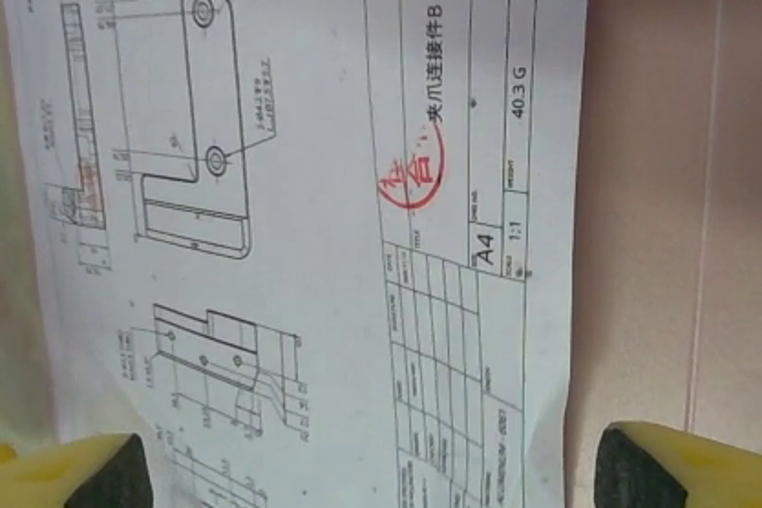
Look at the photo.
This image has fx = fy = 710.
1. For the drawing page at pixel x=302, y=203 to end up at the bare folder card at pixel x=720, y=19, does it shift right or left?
right
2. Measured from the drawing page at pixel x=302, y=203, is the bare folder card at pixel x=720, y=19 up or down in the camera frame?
up
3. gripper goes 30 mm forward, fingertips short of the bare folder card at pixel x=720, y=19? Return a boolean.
true
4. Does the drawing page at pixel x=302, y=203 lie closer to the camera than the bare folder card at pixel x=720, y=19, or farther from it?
farther
